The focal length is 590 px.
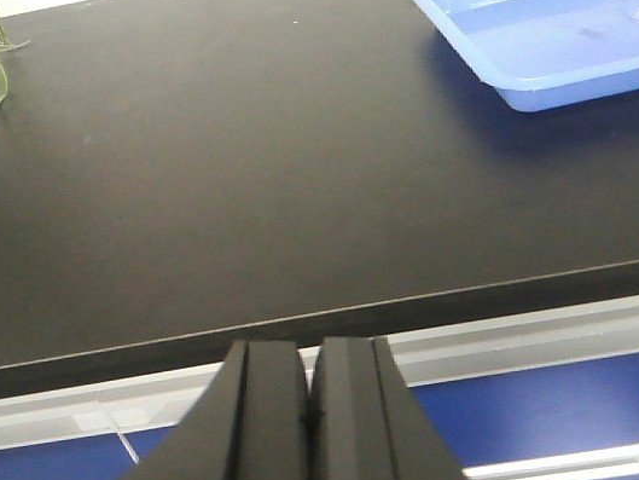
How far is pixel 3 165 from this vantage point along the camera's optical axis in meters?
0.488

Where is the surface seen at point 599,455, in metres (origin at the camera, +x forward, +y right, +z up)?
(0.439, 0.205, -0.157)

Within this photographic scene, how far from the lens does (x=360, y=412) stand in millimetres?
90

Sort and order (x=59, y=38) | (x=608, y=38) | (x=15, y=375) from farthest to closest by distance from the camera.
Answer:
(x=59, y=38) > (x=608, y=38) > (x=15, y=375)

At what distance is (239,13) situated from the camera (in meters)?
0.690

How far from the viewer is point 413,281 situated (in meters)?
0.299

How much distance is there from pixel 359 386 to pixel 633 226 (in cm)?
25.6

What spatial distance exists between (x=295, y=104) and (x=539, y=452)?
32.1cm

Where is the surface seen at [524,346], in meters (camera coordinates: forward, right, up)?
(0.356, 0.122, -0.063)

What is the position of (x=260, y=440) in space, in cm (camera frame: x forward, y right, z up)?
(8.8, -0.9, -3.0)

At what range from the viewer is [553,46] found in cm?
47.4

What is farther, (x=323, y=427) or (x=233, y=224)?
(x=233, y=224)

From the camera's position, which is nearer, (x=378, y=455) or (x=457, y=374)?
(x=378, y=455)

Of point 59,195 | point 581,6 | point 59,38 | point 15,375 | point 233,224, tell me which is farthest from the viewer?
point 59,38

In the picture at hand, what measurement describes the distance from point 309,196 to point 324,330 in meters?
0.105

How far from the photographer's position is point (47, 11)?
860mm

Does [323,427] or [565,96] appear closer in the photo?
[323,427]

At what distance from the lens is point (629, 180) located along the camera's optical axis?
32.9 centimetres

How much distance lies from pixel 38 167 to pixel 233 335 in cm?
27.5

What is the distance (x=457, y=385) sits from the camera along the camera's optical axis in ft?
1.237

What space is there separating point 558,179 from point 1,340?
1.061 feet

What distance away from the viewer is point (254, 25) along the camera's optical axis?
2.119ft

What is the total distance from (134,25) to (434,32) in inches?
15.30
